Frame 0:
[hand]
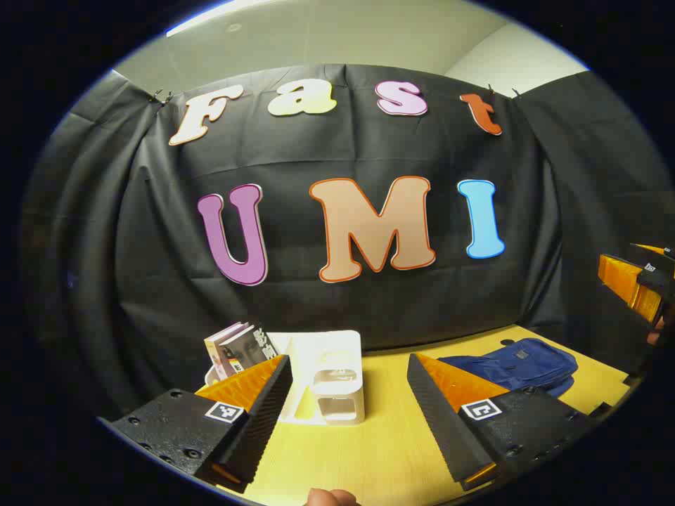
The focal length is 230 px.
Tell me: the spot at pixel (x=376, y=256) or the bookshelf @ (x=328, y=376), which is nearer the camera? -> the bookshelf @ (x=328, y=376)
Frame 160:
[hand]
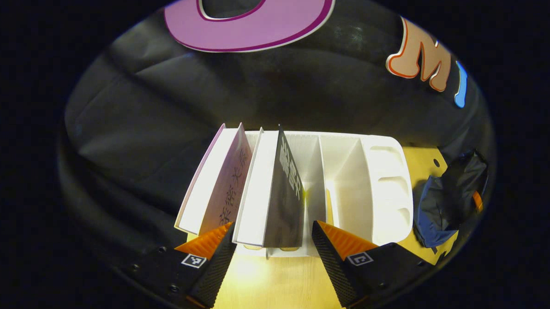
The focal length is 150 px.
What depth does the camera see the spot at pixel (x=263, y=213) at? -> ~0.130 m
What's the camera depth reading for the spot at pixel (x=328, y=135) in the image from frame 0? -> ~0.633 m
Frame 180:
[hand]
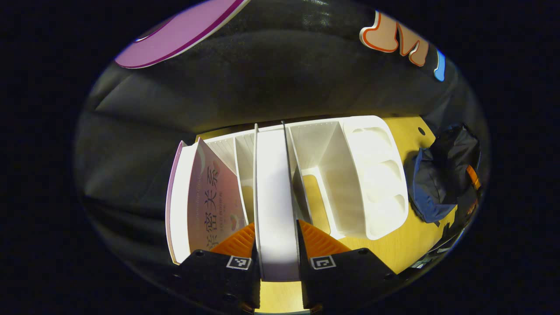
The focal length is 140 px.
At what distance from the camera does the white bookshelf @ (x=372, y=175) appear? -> ~0.204 m
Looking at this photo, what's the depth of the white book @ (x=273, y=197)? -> ~0.117 m
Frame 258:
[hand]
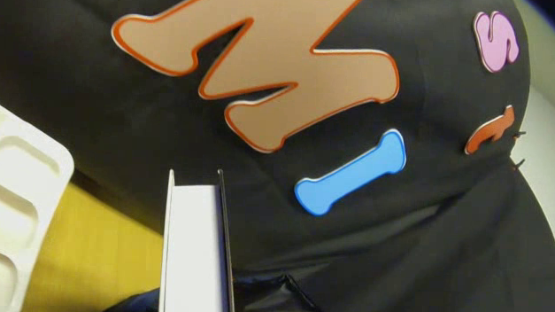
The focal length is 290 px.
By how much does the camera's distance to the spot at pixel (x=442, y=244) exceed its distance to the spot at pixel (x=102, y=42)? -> ~0.642 m
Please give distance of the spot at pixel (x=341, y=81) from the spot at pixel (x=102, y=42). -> ~0.339 m
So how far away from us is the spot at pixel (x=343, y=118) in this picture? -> ~0.497 m
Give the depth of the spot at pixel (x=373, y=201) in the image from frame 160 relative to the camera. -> ~0.195 m
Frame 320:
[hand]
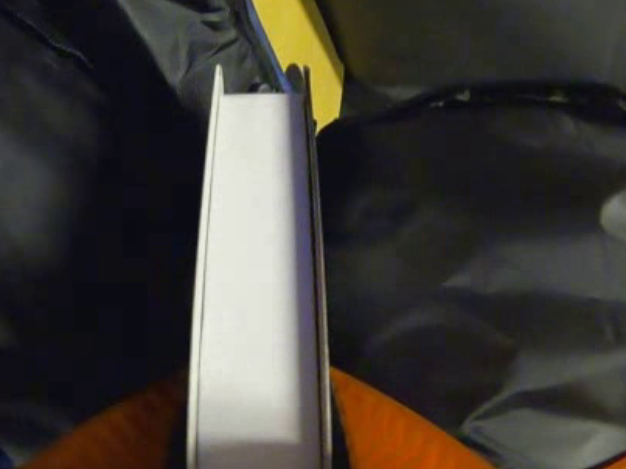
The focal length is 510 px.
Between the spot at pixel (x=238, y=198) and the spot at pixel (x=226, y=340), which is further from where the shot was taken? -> the spot at pixel (x=238, y=198)
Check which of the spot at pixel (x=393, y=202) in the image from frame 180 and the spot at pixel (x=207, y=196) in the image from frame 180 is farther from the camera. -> the spot at pixel (x=393, y=202) in the image from frame 180
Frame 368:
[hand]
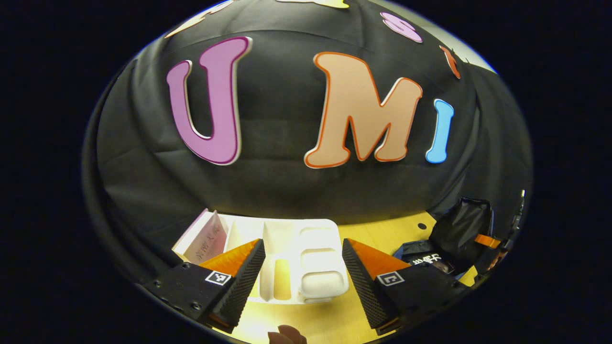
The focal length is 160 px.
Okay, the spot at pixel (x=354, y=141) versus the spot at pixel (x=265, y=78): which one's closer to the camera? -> the spot at pixel (x=265, y=78)
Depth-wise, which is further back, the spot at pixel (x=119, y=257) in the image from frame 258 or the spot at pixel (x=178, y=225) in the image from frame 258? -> the spot at pixel (x=119, y=257) in the image from frame 258
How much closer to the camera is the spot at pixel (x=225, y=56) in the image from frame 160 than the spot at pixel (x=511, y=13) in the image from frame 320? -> 0.182 m
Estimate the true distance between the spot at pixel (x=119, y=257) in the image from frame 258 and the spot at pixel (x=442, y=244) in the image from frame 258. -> ~1.079 m
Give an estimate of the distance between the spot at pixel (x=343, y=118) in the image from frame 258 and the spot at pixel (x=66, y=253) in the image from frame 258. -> ~0.557 m
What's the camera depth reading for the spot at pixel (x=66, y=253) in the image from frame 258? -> ~0.355 m
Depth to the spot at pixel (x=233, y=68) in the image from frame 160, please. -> ~0.226 m
